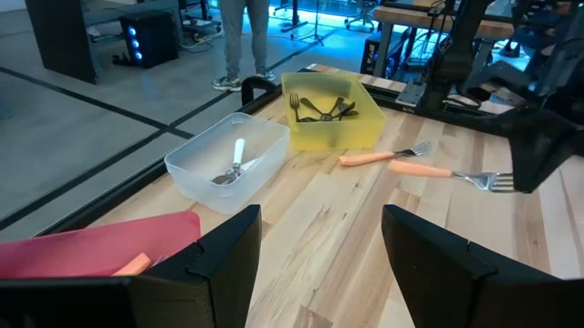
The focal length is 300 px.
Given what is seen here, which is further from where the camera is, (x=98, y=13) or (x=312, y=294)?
(x=98, y=13)

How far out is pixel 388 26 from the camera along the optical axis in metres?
1.835

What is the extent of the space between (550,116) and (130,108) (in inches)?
105.42

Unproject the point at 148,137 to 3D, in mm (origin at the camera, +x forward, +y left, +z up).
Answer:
(2076, 1036, 210)

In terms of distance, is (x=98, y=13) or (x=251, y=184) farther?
(x=98, y=13)

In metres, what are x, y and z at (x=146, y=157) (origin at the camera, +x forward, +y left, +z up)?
(1.894, 0.956, 0.062)

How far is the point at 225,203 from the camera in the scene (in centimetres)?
42.9

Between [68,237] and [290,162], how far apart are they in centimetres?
34.1

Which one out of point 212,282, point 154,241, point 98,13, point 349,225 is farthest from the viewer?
point 98,13

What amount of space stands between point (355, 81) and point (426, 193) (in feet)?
1.166

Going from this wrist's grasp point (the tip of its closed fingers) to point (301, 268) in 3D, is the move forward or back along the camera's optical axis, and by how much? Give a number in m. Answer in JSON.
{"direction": "forward", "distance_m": 0.266}

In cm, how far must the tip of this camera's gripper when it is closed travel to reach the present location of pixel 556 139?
29.5

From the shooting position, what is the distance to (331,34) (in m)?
4.118

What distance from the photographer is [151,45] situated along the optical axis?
2969 millimetres

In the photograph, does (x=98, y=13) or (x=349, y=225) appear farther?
(x=98, y=13)

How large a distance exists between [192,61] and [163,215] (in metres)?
3.279

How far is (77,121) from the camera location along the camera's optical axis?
2225 mm

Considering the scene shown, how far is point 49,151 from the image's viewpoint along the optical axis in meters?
1.918

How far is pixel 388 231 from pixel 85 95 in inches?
124.76

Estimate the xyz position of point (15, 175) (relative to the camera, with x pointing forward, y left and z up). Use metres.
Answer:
(1.727, 1.647, -0.051)

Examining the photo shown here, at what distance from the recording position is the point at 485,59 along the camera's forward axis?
1.636 meters

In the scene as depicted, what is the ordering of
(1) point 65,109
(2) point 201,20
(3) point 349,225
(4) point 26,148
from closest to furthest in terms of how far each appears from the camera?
(3) point 349,225 < (4) point 26,148 < (1) point 65,109 < (2) point 201,20

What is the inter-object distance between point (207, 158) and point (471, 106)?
63.1cm

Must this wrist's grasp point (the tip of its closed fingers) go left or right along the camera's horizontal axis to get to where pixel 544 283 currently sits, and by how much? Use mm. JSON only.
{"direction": "right", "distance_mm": 28}

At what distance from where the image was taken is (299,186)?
498mm

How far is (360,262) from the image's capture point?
385mm

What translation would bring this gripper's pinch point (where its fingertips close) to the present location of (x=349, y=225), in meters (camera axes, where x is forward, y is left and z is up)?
(0.324, -0.069, -0.067)
